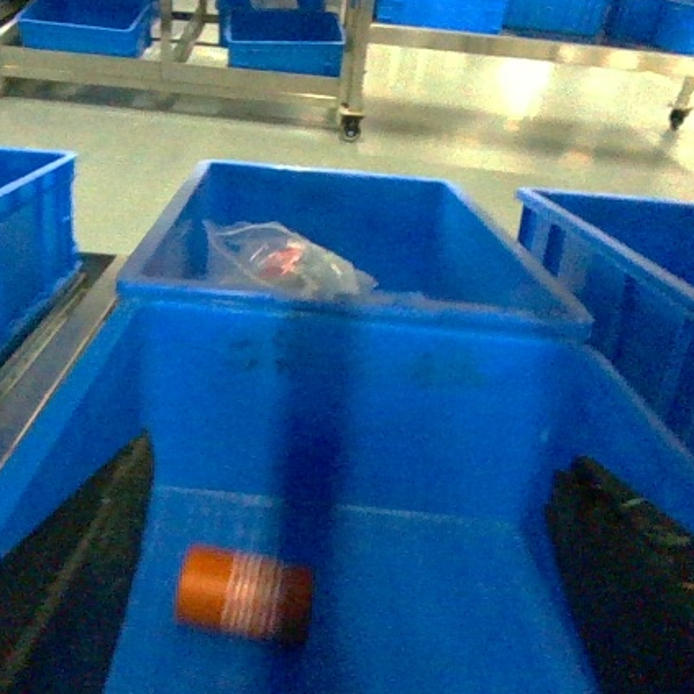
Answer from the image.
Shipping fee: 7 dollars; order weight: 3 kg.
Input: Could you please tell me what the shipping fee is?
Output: 7 dollars
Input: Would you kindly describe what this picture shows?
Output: Between two dark gripper fingers, a blue bin holds an orange cylindrical object, with another bin holding a clear bag beyond it and more blue bins and metal racks around.
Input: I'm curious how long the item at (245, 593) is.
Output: About 81 mm.
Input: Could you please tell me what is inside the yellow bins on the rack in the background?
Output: The bins there are blue, not yellow.
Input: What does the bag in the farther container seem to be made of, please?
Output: It seems to be made of clear plastic.
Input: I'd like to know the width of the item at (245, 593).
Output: About 48 mm.
